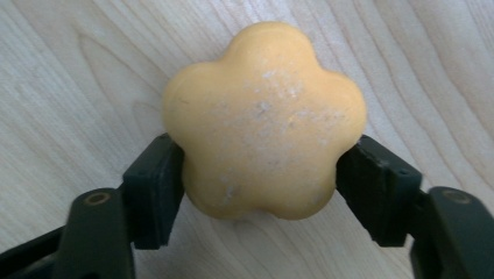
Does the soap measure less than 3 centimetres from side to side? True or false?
False.

